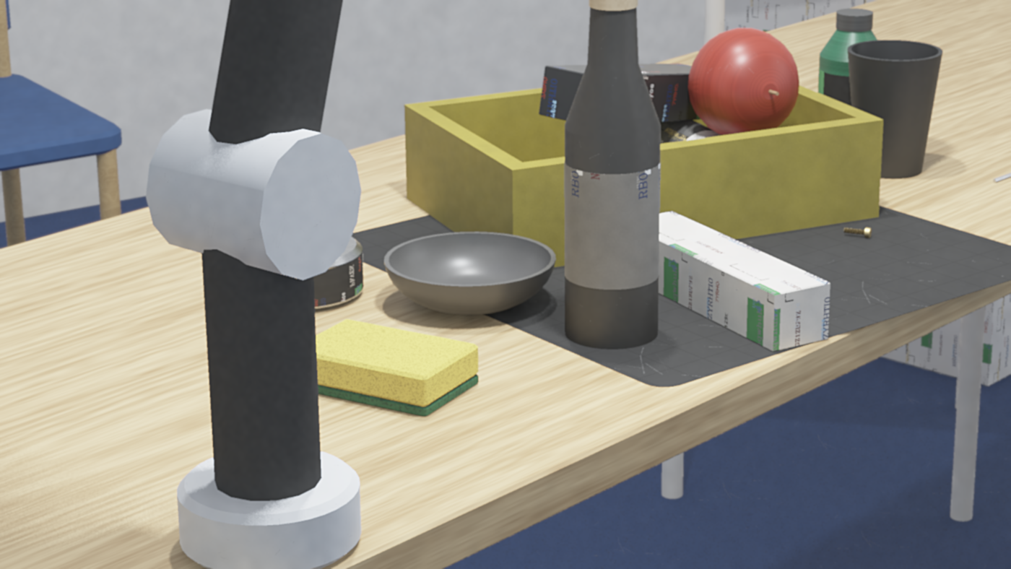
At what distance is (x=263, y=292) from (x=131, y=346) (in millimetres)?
367

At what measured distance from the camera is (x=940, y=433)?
315.3 cm

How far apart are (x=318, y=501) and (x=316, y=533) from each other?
0.016m

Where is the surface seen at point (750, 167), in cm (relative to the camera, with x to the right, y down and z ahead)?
(17.7, -8.4, 159.6)

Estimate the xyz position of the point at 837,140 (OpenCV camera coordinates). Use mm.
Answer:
(243, -105, 1620)

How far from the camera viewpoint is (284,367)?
42.73 inches

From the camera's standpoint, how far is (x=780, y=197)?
1.614 meters

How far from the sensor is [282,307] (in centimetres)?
107.5

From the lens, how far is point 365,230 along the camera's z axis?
1.637 meters

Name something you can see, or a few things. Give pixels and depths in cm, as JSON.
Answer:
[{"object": "bowl", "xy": [469, 268], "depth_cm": 152.1}, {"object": "box", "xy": [740, 286], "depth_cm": 140.9}]

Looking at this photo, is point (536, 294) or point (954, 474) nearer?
point (536, 294)

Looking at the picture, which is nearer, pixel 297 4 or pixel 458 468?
pixel 297 4

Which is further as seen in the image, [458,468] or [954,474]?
[954,474]

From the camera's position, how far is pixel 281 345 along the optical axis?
108.1 centimetres

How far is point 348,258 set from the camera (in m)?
1.474

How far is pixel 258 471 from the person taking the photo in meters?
1.099

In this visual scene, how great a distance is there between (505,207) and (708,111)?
0.655ft

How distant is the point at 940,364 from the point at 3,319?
2146 mm
